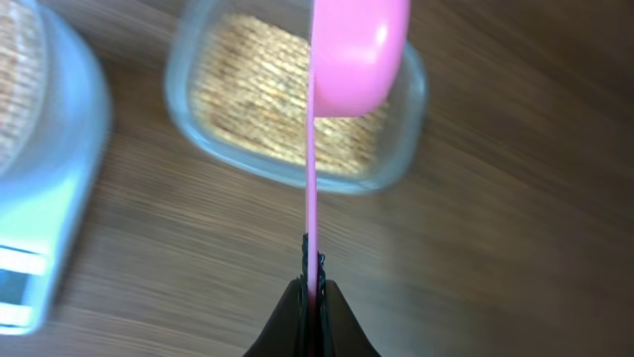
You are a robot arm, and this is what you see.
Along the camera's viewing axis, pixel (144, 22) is 24.4 centimetres out.
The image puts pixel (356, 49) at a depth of 10.0 centimetres.
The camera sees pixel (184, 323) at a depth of 25.7 centimetres.
